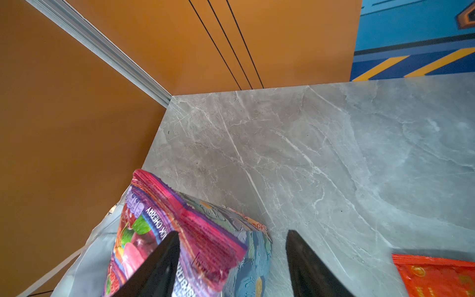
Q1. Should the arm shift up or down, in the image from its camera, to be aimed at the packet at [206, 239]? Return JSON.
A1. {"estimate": "down"}

